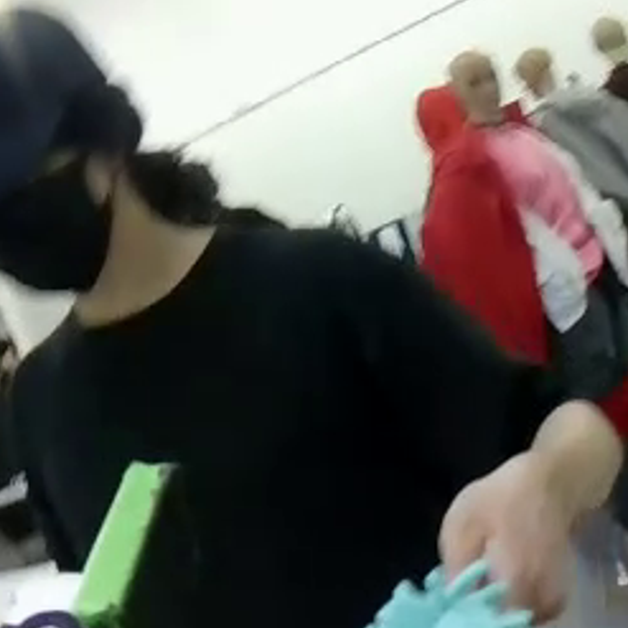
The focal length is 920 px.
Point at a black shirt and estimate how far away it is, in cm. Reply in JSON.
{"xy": [324, 397], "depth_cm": 75.4}
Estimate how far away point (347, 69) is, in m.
6.192
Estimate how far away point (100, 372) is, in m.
0.789
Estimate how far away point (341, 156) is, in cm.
630.0
